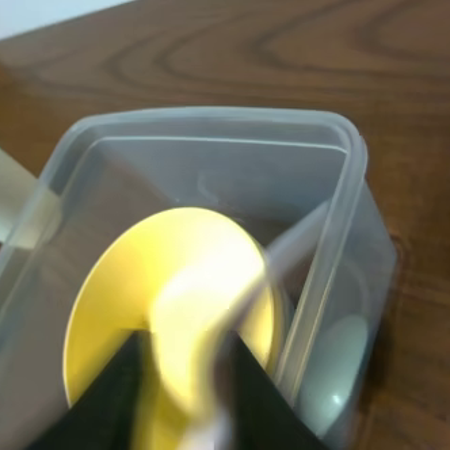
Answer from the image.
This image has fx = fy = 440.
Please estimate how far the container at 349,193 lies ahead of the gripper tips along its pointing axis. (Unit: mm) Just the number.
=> 55
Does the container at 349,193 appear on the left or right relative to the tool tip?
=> right
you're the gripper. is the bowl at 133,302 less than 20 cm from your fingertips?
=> yes
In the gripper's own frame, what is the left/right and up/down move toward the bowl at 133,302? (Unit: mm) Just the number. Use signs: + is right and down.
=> -28, 82
